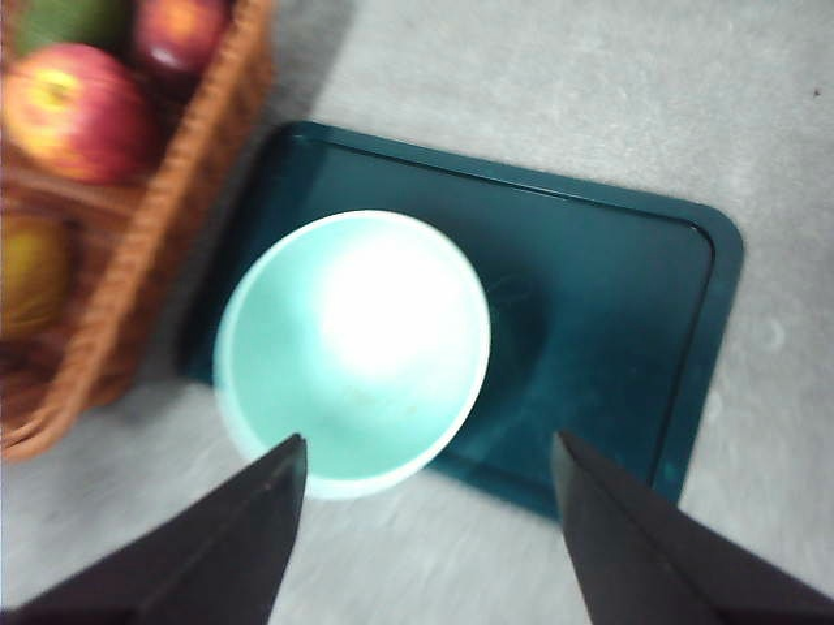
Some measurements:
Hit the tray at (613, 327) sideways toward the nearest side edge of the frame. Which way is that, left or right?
Right.
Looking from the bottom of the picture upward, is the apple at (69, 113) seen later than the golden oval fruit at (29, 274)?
Yes.
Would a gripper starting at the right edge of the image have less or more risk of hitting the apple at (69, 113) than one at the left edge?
Less.
